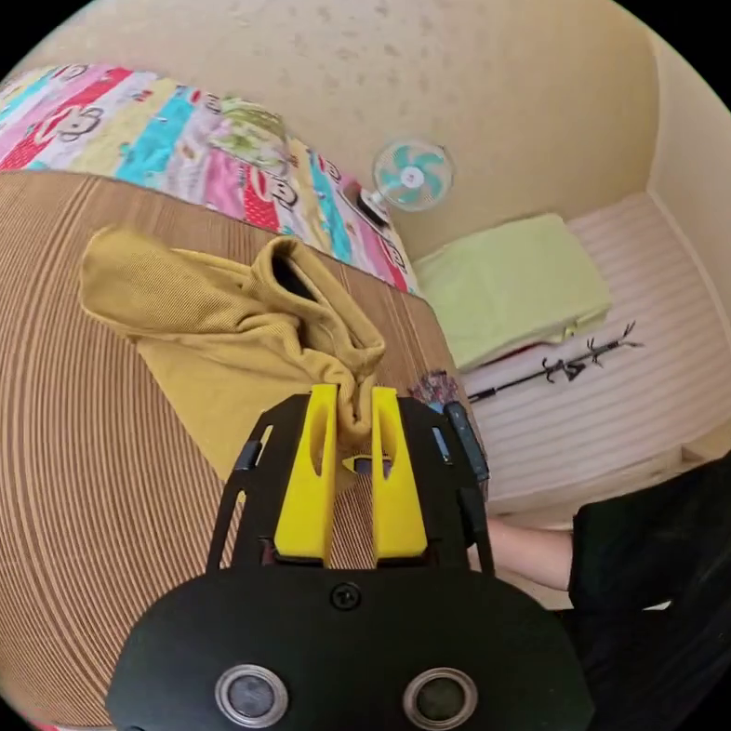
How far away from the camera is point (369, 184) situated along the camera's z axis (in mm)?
1538

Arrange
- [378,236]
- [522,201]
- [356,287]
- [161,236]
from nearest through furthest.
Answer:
[161,236]
[356,287]
[378,236]
[522,201]

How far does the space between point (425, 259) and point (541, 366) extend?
156.5 cm

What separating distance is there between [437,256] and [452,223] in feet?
1.240

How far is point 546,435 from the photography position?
224.6 cm

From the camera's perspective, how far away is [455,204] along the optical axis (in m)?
1.856

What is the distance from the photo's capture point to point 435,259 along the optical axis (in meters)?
2.407

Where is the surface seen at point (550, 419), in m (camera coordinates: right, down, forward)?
(1.883, 0.505, 2.231)

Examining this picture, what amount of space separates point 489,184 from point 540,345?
1.554 m

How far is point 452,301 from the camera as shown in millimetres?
2342

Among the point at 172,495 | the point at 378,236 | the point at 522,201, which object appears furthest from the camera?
the point at 522,201

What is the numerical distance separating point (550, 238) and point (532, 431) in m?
1.916

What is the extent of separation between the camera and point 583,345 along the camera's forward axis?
2048mm

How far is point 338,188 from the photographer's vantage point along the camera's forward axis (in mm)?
1236

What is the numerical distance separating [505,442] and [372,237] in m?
2.380

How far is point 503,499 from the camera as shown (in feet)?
8.101

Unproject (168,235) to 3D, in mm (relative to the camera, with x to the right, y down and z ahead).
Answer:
(-407, -285, 422)

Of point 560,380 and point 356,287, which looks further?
point 560,380

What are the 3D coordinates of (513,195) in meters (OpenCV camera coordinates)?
(1.273, -1.498, 1.802)

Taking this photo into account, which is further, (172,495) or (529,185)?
(529,185)

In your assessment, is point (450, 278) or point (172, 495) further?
point (450, 278)

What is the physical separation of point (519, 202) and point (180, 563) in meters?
2.906

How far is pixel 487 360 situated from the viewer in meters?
2.311
